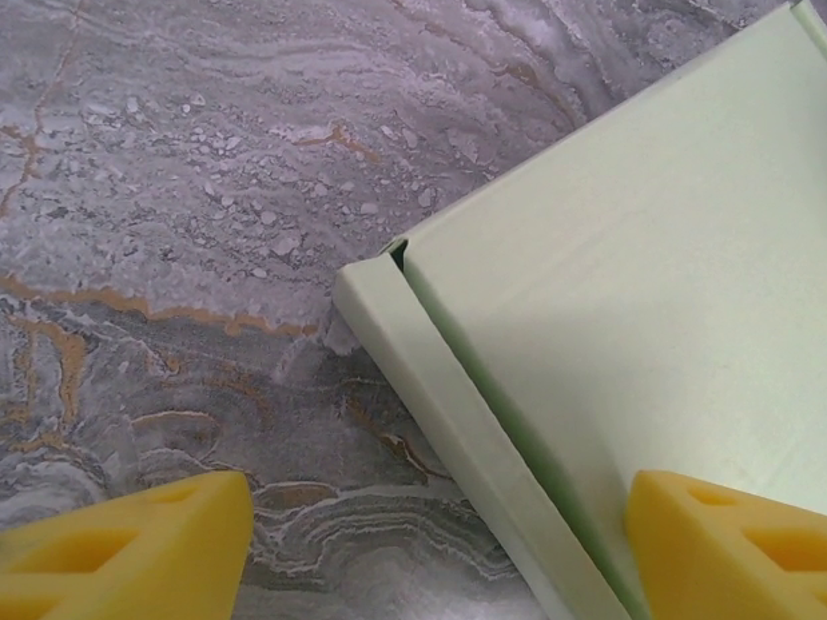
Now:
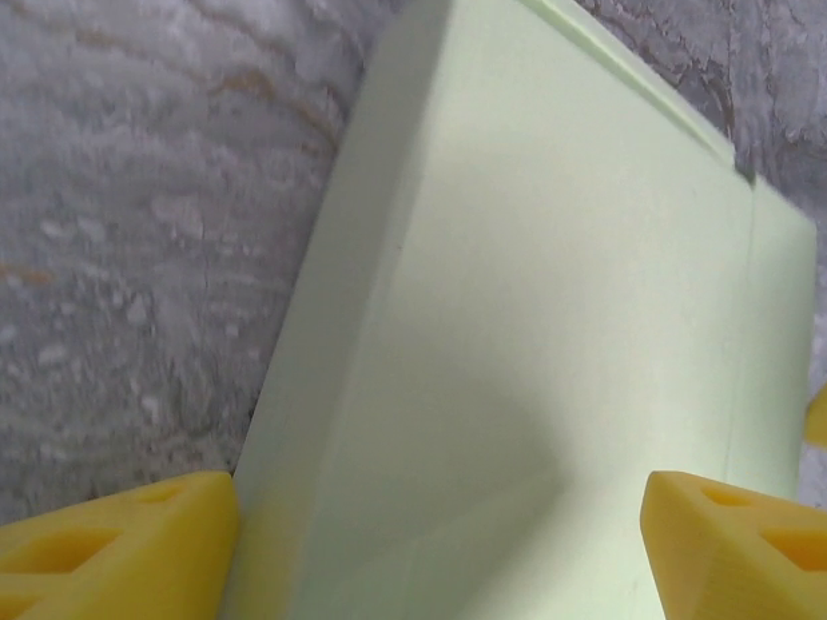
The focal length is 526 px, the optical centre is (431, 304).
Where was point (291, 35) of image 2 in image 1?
[555, 50]
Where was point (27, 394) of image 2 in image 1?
[348, 229]
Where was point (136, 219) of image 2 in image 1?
[437, 139]
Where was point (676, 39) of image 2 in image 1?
out of view
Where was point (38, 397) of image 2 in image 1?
[354, 233]
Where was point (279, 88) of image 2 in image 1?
[542, 81]
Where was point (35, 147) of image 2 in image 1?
[389, 81]
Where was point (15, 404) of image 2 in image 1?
[340, 232]
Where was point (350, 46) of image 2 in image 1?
[594, 65]
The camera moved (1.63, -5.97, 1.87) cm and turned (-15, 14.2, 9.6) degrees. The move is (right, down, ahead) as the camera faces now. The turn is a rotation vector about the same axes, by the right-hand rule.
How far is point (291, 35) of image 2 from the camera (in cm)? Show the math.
Same point in image 1: (555, 50)
Lens distortion: small
With the camera's turn undone = (555, 50) rotated by (15, -14.2, -9.6) degrees = (369, -152)
Disparity in y = -152 - 35 = -187 px
Pixels from centre = -152 - 304 = -456 px
Depth = (focal length * move down - pixels from centre * move ahead) / disparity = (526 * (-5.97) - (-456) * 1.87) / (-187) = (-3140.22 - (-852.72)) / (-187) = -2287.5 / (-187) = 12.2 cm
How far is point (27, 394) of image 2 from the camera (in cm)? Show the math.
Same point in image 1: (348, 229)
Lens distortion: small
With the camera's turn undone = (348, 229) rotated by (15, -14.2, -9.6) degrees = (167, 97)
Disparity in y = 97 - 394 = -297 px
Pixels from centre = 97 - 304 = -207 px
Depth = (focal length * move down - pixels from centre * move ahead) / disparity = (526 * (-5.97) - (-207) * 1.87) / (-297) = (-3140.22 - (-387.09)) / (-297) = -2753.13 / (-297) = 9.3 cm
